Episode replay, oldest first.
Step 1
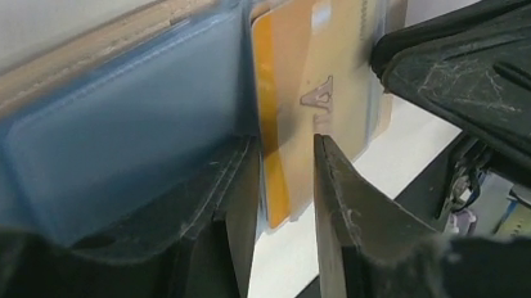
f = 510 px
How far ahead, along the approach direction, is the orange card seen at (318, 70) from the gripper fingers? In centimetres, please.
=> 2.2cm.
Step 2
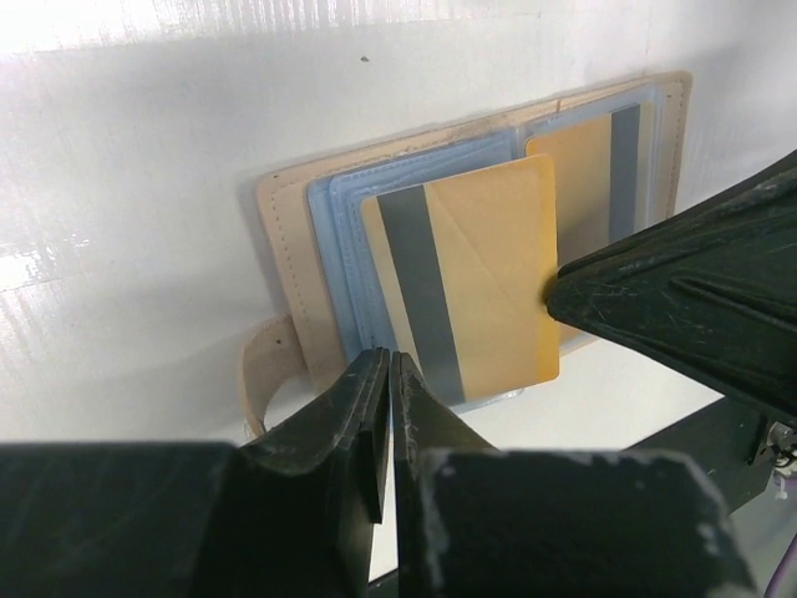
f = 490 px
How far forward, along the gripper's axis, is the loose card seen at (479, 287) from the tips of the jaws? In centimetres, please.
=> 2.0cm.
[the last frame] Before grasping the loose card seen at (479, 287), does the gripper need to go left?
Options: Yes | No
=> No
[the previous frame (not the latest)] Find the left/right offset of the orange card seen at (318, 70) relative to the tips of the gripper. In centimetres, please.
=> 1.0cm to the right.
